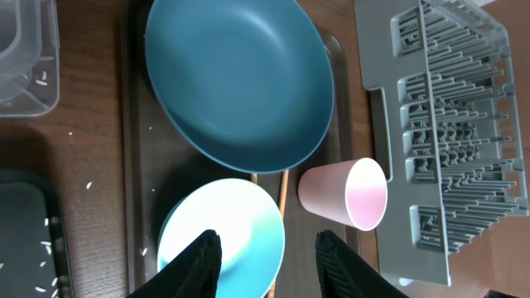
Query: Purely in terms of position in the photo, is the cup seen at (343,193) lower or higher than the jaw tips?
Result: Higher
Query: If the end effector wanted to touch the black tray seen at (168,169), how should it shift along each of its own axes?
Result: 91 mm to the left, 54 mm down, 144 mm forward
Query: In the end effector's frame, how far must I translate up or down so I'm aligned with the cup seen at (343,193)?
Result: 83 mm down
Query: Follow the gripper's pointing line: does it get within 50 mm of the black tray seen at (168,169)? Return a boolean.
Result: False
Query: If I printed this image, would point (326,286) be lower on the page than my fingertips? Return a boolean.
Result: True
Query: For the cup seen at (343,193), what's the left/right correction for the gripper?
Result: 76 mm to the right
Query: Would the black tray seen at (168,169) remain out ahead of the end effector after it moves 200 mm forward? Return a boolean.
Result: False
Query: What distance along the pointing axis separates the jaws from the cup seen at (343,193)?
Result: About 149 mm
